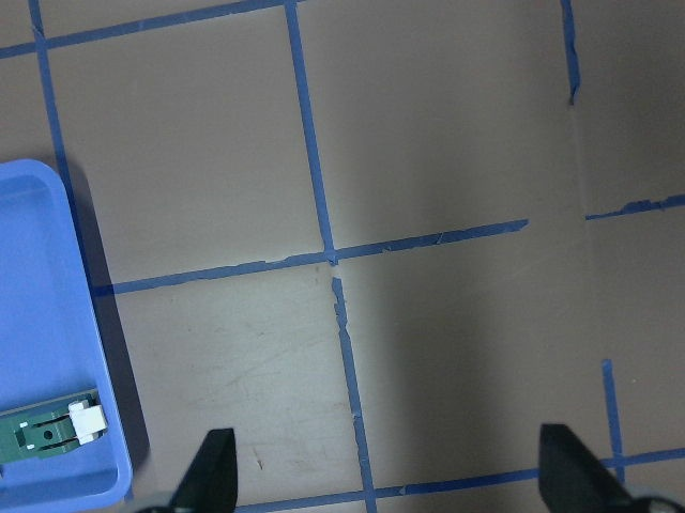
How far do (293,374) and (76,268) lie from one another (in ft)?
0.72

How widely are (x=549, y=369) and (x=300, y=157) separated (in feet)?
1.01

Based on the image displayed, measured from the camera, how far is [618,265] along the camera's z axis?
46.5 centimetres

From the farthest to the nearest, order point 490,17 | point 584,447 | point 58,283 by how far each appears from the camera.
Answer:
point 58,283 → point 490,17 → point 584,447

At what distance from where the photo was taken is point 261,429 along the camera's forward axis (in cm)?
48.3

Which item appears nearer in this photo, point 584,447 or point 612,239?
point 584,447

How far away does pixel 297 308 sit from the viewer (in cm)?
46.9

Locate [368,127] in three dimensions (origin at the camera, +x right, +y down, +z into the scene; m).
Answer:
(0.016, -0.115, 0.449)

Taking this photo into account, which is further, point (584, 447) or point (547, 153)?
point (547, 153)

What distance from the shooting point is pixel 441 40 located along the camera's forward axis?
1.437ft

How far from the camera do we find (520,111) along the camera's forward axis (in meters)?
0.45

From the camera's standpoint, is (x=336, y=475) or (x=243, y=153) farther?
(x=336, y=475)

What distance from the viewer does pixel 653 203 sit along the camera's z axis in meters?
0.46

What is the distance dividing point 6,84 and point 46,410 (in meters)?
0.30

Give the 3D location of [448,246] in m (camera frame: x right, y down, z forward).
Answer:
(0.090, -0.009, 0.461)

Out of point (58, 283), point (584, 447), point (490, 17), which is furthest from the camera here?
point (58, 283)

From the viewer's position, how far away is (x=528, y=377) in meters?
0.48

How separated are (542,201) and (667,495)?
31.2 cm

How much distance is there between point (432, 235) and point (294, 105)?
17.1 centimetres

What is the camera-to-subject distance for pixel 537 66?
0.44m

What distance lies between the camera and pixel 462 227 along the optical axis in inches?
18.07

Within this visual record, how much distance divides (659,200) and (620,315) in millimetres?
112

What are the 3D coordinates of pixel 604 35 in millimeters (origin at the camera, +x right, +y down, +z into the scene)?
(222, -194, 438)
